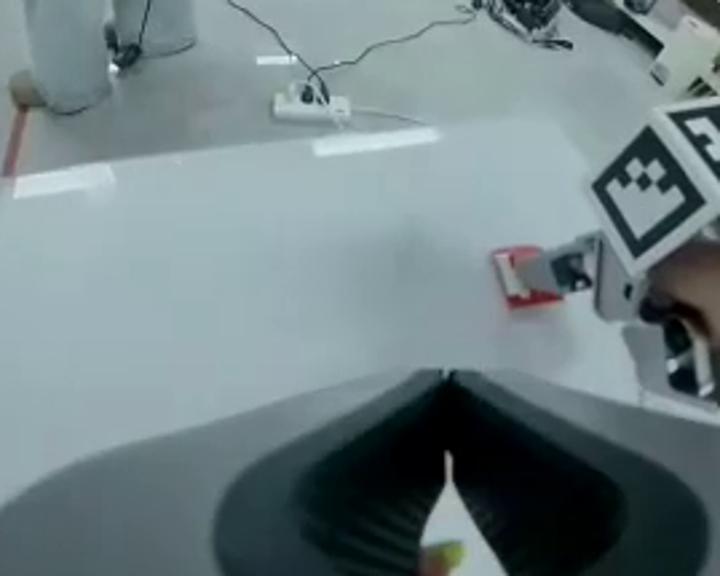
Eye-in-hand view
1. closest to cam between the point at (183, 108) and the point at (346, 304)?
the point at (346, 304)
2. What's the depth to the point at (159, 408)? (Unit: centimetres)
25.8 centimetres
3. Between the point at (325, 296) and the point at (346, 304), what's the distance? (Unit: centimetres)
1.7 centimetres
